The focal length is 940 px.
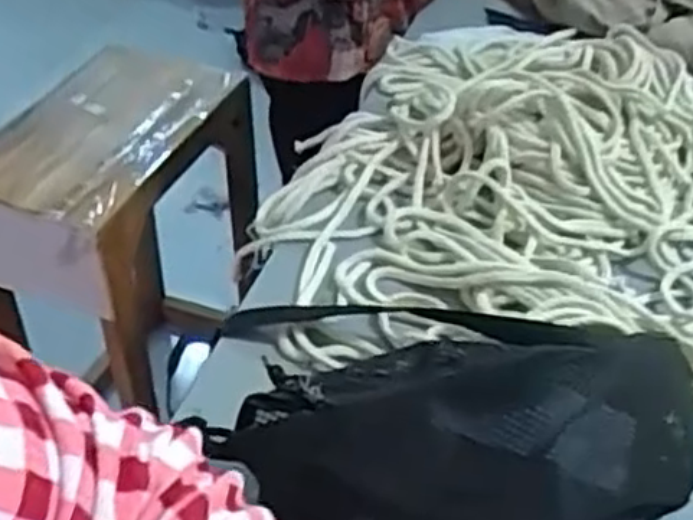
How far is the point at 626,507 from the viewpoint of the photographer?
19.50 inches

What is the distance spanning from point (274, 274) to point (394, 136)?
0.155 metres

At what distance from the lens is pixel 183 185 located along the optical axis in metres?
1.981

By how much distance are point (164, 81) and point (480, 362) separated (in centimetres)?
96.4

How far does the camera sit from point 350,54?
38.44 inches

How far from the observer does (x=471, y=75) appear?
0.877 m

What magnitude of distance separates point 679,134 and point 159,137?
2.353ft

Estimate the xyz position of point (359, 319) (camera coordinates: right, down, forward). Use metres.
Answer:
(0.009, 0.040, 0.651)

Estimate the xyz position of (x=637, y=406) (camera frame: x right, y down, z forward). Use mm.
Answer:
(160, 81, 515)

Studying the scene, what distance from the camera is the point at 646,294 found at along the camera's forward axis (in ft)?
2.214

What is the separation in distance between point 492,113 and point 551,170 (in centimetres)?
6.6

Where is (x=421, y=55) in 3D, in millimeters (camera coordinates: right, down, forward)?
(71, -193, 882)

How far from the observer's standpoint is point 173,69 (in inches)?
55.41

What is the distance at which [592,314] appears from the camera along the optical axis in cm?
62.0

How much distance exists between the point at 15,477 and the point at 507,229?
51.3 centimetres

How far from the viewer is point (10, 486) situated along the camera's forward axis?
237mm

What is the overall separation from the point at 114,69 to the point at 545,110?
0.819 metres

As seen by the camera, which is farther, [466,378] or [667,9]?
[667,9]

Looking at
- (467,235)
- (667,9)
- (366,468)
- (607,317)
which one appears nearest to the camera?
(366,468)

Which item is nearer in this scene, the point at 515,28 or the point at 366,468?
the point at 366,468

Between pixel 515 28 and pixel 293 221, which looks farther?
pixel 515 28

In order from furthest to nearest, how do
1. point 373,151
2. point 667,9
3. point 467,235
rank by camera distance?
point 667,9 → point 373,151 → point 467,235

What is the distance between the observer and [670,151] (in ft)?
2.543
